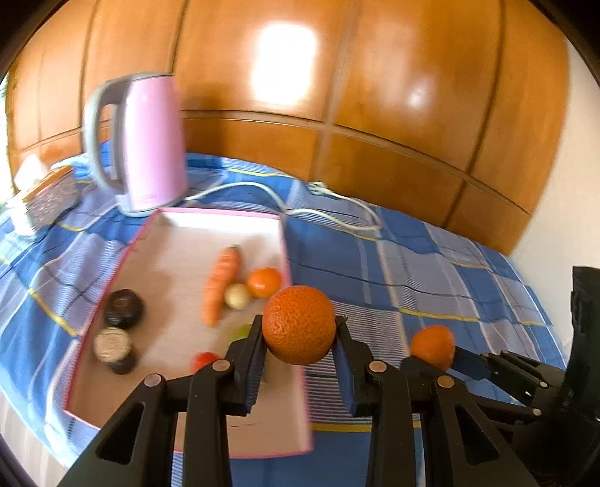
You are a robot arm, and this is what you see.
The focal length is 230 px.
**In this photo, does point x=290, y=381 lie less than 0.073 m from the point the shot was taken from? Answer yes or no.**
no

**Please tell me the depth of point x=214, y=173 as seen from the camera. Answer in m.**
0.479 m

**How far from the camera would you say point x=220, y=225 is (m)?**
0.318 m

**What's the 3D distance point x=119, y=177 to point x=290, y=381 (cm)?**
37.0 cm

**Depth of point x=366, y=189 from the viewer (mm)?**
510 mm

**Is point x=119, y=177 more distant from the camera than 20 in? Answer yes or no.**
no

